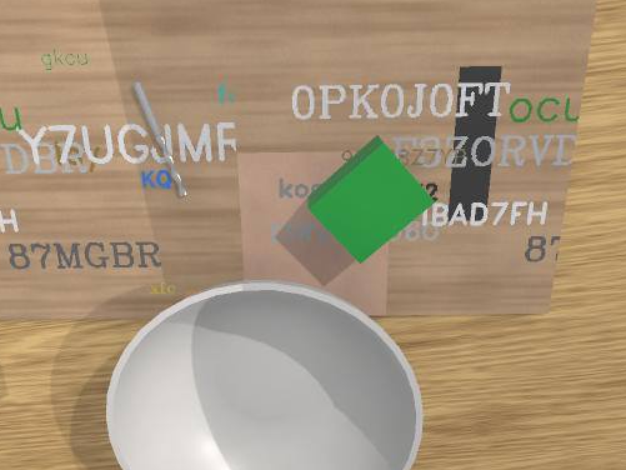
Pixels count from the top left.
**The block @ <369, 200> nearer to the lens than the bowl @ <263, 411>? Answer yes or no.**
Yes.

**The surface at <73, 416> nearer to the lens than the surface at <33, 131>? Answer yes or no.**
No.

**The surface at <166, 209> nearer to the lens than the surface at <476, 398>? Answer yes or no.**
Yes.

